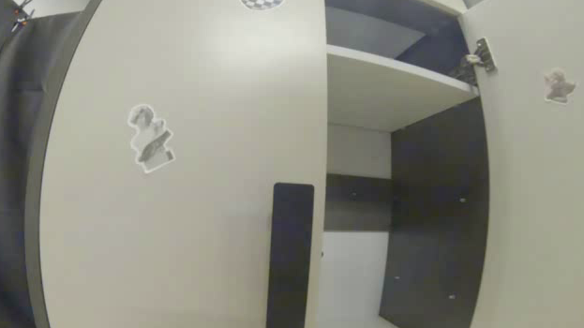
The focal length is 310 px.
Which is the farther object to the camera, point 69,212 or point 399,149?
point 399,149

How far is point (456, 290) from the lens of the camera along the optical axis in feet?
1.218

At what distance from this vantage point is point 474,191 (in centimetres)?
37.1

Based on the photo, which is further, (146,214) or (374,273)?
(374,273)

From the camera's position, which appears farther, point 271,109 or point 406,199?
point 406,199

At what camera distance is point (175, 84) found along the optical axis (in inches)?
9.78

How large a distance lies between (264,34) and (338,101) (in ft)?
0.680

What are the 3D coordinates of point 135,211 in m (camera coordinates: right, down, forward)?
(-0.130, 0.042, 0.221)

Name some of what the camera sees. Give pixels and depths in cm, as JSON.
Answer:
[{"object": "shoe cabinet", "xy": [255, 185], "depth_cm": 24.8}]

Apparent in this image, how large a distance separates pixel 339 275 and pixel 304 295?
387 mm

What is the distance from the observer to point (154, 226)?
222 millimetres

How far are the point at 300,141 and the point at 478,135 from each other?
11.11 inches

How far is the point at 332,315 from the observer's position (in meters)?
0.538

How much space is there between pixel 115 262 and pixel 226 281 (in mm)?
98

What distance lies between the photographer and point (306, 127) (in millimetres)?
269

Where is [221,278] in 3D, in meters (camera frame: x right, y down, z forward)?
(-0.058, 0.107, 0.226)

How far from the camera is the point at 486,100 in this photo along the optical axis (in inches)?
13.63

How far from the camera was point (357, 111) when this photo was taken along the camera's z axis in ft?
1.652
